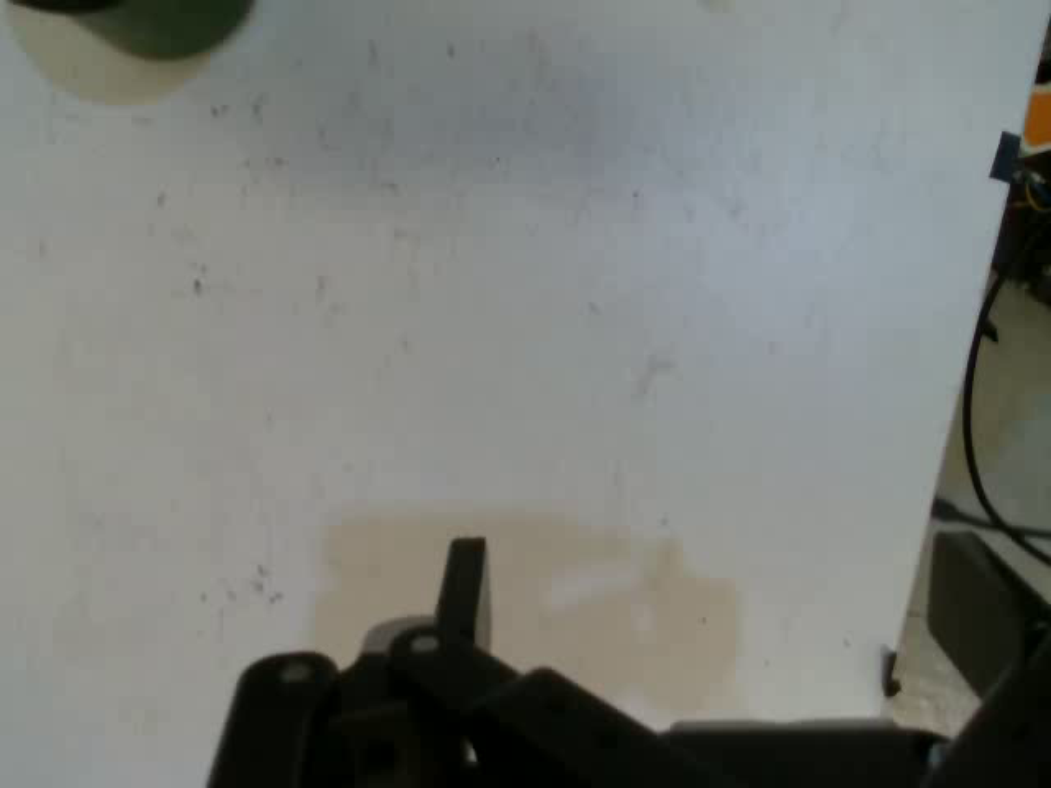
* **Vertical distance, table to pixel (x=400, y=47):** 0.0 cm
